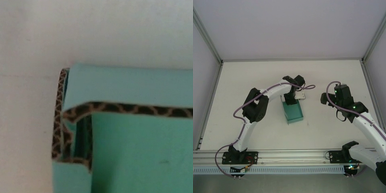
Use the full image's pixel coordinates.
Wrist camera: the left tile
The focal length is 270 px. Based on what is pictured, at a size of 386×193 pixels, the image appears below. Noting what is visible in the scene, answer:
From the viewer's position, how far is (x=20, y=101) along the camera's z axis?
0.077 meters

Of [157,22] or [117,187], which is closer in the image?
[157,22]

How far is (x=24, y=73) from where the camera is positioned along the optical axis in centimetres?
7.4

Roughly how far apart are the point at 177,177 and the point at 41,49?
0.192 ft

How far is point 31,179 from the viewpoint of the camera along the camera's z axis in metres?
0.090

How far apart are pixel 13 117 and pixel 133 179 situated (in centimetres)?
4.4

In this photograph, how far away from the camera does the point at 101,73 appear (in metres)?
0.065

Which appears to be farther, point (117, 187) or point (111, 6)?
point (117, 187)

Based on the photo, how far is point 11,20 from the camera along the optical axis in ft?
0.222

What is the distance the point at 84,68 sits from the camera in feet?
0.223

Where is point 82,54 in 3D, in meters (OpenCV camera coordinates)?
(-0.004, -0.011, 0.071)

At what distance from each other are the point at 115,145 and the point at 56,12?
0.137 ft

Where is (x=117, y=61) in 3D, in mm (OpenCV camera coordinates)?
(5, -9, 71)

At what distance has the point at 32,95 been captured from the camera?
0.076 m

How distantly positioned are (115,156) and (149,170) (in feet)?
0.041

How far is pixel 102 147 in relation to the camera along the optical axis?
0.083 meters

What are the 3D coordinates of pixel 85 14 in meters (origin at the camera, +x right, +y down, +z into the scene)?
(-0.003, -0.020, 0.067)

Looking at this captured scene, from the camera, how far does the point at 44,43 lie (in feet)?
0.230
